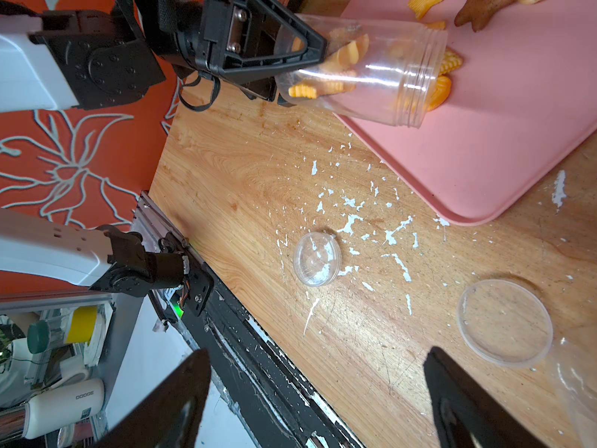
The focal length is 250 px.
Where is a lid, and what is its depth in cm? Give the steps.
Position in the image: (503, 318)
Opposite edges: (488, 360), (521, 286)
Size in the image = √((521 − 488)² + (360 − 286)²) = 81 px
Actual size ≈ 6.6 cm
Depth = focal length × actual size / size in the image = 250 × 6.6 / 81 = 20.4 cm
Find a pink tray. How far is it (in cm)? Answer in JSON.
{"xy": [560, 59], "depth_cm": 21.2}
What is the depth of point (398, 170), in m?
0.278
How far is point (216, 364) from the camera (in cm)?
41.6
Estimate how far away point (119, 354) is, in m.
0.628
